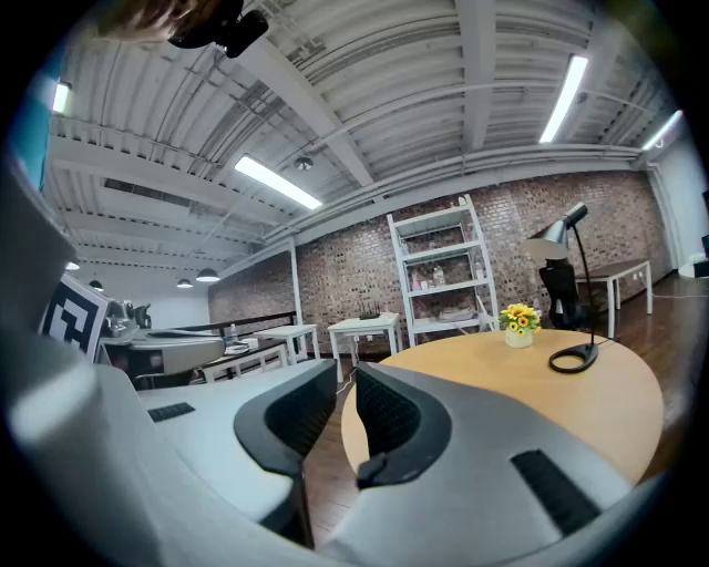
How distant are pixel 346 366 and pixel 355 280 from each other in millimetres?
1508

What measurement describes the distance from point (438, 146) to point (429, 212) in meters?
1.06

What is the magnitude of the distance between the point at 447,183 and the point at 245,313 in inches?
235.34

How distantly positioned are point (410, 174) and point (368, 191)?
727 millimetres

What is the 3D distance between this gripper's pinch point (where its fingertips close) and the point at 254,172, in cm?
195.2

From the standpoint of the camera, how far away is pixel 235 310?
4940mm

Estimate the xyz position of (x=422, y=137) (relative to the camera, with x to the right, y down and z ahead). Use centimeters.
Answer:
(105.6, -198.3, 185.5)

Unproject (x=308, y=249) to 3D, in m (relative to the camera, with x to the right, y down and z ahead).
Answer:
(-0.873, -0.606, 3.594)

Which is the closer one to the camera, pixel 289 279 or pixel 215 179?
pixel 215 179

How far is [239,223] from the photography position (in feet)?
10.46

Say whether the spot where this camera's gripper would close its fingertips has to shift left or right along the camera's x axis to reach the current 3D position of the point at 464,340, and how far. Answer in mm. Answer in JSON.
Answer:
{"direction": "right", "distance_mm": 647}

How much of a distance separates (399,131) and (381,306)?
265.8 cm

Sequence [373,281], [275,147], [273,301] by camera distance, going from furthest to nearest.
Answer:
[273,301] → [373,281] → [275,147]

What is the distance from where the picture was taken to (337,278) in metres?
3.23

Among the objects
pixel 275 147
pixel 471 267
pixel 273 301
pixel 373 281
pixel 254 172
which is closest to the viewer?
pixel 254 172

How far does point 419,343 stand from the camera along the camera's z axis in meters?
2.48

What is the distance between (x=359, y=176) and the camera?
2.15 m

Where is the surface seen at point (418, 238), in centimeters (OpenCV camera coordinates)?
(113.0, -62.6, 255.7)

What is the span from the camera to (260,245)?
4.35 metres

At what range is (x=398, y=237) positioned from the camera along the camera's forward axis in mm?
2433

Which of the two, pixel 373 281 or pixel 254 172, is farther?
pixel 373 281

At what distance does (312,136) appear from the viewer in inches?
66.22

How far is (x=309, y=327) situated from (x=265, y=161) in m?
2.48

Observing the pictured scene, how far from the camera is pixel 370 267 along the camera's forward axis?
9.621ft

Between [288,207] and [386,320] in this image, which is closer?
[386,320]

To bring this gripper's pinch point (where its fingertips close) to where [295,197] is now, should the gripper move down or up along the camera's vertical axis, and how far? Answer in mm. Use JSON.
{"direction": "up", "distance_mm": 1076}

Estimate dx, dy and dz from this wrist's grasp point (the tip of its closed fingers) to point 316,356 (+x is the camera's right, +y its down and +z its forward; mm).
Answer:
(-506, 1212, 2409)
